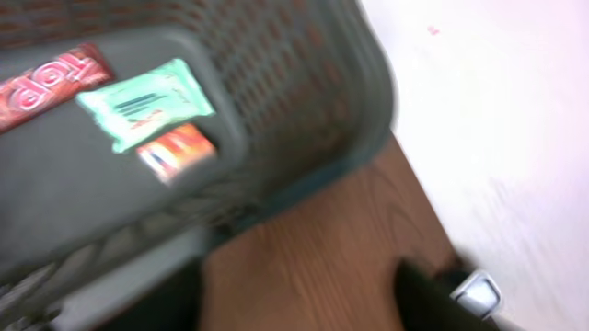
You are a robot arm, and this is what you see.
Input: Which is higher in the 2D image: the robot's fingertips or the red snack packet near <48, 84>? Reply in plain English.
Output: In the 2D image, the red snack packet near <48, 84> appears higher than the robot's fingertips.
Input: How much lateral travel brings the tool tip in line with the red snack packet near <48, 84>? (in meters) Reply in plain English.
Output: Looks like 0.275 meters to the left.
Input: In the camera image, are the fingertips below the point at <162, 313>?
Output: No.
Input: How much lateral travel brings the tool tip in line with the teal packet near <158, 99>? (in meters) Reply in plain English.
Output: Looks like 0.175 meters to the left.
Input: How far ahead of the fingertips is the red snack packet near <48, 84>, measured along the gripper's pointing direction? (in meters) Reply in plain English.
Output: I'd say 0.262 meters.
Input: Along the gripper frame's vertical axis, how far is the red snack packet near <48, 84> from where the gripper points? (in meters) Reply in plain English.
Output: Looks like 0.010 meters up.
